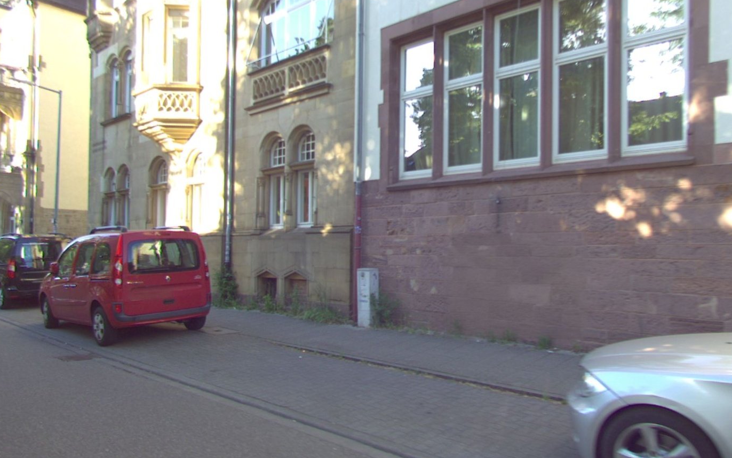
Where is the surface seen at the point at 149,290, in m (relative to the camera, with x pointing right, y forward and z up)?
(-3.44, 8.62, -0.95)

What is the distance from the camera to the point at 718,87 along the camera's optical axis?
19.8ft

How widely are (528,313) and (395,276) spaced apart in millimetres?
2472

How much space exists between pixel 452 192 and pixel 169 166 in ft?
30.3

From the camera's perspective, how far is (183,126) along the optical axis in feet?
44.9

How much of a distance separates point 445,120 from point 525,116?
4.37ft

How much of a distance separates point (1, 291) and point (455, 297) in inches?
447

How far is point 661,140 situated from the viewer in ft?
21.8

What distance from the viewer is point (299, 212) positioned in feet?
38.2

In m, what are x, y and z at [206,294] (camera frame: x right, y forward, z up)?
(-2.76, 9.38, -1.12)

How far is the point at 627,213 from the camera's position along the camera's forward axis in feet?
21.9

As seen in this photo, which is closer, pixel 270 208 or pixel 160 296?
pixel 160 296

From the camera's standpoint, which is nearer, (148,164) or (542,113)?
(542,113)

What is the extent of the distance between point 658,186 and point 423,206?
143 inches

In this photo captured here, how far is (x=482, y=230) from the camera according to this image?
26.6 feet

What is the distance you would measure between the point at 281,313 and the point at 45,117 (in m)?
18.7

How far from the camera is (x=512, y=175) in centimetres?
775

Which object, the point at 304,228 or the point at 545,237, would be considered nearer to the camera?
the point at 545,237

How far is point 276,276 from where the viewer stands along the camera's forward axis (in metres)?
11.5

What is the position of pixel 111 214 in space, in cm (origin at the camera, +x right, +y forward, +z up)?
(-839, 1796, 44)

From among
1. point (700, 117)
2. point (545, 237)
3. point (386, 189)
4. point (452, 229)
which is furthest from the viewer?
point (386, 189)

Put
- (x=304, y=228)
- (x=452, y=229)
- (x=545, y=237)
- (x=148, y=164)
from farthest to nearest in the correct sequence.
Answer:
1. (x=148, y=164)
2. (x=304, y=228)
3. (x=452, y=229)
4. (x=545, y=237)

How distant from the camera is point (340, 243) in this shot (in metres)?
10.2
